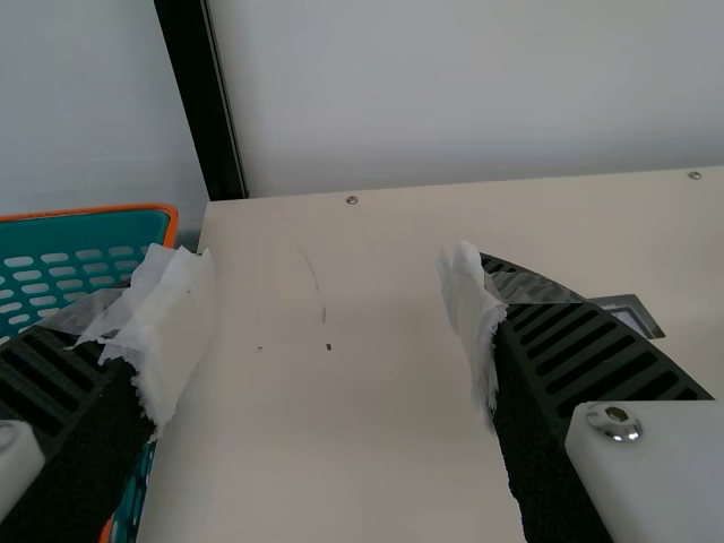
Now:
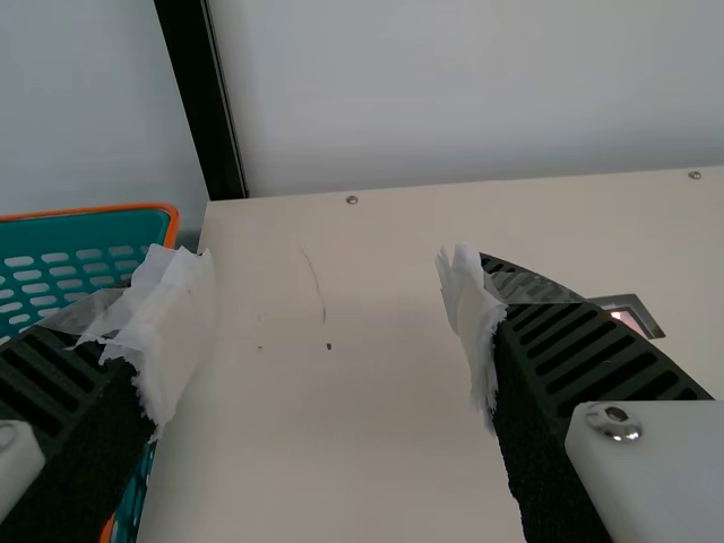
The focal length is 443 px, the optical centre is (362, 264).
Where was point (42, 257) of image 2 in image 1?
[42, 257]
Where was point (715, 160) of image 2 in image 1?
[715, 160]
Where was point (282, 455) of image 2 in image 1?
[282, 455]
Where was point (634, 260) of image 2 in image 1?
[634, 260]
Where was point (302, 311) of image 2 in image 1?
[302, 311]
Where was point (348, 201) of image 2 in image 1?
[348, 202]
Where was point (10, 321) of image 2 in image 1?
[10, 322]
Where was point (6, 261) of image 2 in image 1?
[5, 262]
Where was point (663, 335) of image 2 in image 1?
[663, 335]
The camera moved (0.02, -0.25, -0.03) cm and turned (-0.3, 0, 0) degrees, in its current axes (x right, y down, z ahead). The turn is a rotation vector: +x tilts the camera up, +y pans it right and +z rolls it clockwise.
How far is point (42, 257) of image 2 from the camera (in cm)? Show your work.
Match in image 1: (42, 257)
Lens distortion: small
With the camera's turn undone = (42, 257) rotated by (0.3, 0, 0) degrees = (42, 255)
Shift in y = 255 - 257 = -2 px, too small to triangulate
Depth by eye: about 46.0 cm
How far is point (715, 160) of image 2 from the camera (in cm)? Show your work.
Match in image 1: (715, 160)
Lens distortion: small
With the camera's turn undone = (715, 160) rotated by (0.3, 0, 0) degrees = (715, 158)
Shift in y = 158 - 160 = -2 px, too small to triangulate
Depth by eye: about 61.1 cm
